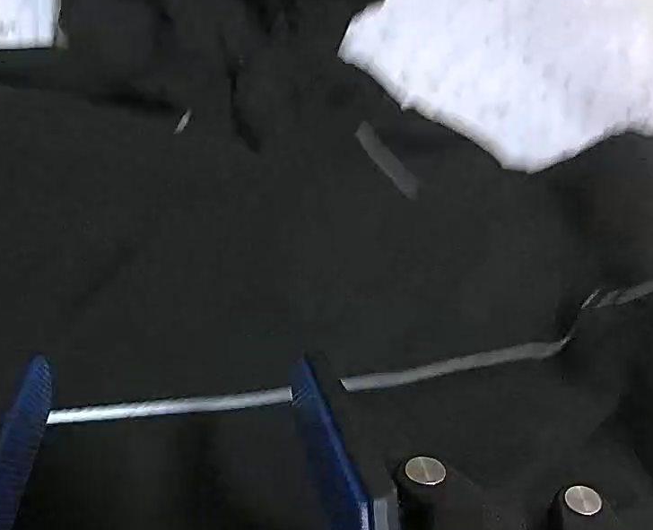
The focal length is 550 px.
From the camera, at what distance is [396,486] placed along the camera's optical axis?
0.265ft

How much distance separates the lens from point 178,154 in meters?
0.228

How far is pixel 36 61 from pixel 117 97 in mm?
43

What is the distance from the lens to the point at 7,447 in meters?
0.076

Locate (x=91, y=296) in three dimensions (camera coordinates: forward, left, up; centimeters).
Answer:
(17.8, 8.0, -1.2)

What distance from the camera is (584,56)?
61.2cm

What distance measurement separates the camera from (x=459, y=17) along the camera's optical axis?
0.567 metres

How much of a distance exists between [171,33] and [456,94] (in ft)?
0.907

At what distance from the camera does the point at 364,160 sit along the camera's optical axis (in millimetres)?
301

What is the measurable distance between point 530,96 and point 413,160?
31.0 centimetres

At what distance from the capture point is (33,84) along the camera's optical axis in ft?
0.686

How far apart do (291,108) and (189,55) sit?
0.208 ft

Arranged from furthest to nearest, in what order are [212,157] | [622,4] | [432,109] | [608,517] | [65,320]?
[622,4] > [432,109] > [212,157] > [65,320] > [608,517]

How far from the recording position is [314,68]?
0.333m

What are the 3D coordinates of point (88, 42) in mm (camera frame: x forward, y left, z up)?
(247, 118, 114)

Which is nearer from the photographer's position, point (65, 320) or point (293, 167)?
point (65, 320)

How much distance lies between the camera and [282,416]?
0.193 m

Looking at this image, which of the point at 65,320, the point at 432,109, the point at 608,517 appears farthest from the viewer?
the point at 432,109

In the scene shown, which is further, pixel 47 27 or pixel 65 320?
pixel 47 27

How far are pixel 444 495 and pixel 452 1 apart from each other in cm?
62.1

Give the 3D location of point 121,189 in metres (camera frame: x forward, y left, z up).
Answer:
(0.202, 0.079, 0.029)
